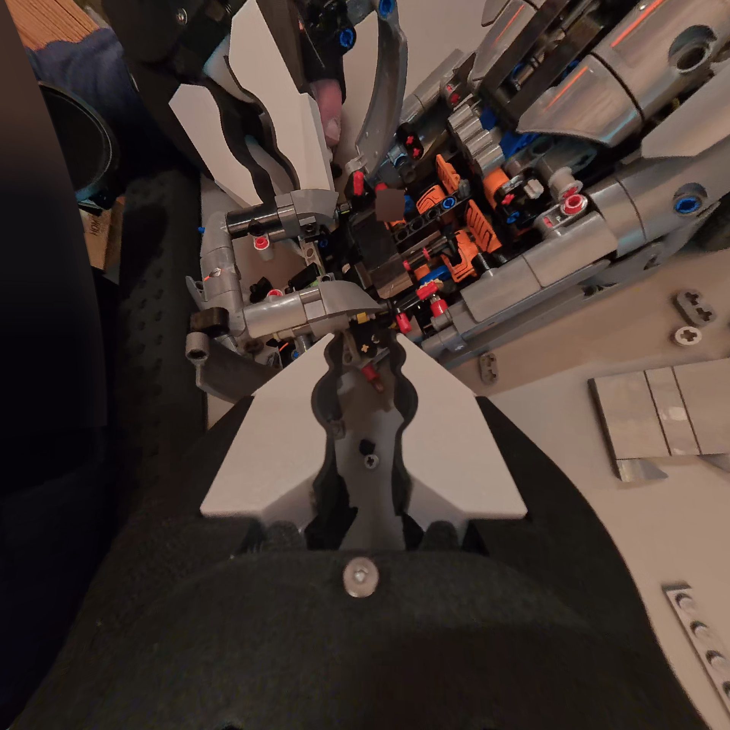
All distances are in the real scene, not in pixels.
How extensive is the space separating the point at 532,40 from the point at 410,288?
0.09 m

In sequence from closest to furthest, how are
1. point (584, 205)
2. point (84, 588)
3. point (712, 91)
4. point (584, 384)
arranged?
point (712, 91) → point (584, 205) → point (584, 384) → point (84, 588)

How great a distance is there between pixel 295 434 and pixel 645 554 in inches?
5.42

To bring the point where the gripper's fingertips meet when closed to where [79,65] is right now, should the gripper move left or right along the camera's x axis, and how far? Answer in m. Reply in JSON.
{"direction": "left", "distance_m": 0.237}

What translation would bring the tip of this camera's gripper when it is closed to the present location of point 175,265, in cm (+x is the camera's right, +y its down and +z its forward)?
(-16.9, -7.4, 12.1)

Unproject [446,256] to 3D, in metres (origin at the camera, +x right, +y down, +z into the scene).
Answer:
(0.036, -0.048, 0.137)

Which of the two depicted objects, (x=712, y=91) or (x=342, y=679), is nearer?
(x=342, y=679)

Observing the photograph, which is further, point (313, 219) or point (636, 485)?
point (313, 219)

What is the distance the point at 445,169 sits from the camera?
0.442 ft

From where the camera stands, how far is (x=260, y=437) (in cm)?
7.9

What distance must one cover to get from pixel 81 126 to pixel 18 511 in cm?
28.1

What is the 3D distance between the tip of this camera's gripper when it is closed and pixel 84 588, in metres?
0.28

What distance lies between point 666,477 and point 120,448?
1.101 ft

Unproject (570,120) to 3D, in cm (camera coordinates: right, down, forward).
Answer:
(6.2, -7.3, 9.2)

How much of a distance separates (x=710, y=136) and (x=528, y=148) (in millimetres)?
48

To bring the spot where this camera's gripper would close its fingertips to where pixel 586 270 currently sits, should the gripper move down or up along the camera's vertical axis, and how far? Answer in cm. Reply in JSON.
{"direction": "up", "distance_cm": 1.8}

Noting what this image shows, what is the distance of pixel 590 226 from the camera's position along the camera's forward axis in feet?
0.33

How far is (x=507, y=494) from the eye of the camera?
0.07 m

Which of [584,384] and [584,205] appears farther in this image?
[584,384]

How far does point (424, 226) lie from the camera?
0.14 m

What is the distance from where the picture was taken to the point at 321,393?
0.322ft

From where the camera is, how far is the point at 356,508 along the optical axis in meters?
0.17

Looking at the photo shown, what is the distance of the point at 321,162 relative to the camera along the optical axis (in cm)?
15.8

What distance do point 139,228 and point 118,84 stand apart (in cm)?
11.1

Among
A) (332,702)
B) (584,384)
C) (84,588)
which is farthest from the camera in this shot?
(84,588)

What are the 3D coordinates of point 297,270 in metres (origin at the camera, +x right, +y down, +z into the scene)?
(-0.050, -0.071, 0.229)

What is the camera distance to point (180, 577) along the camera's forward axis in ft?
0.17
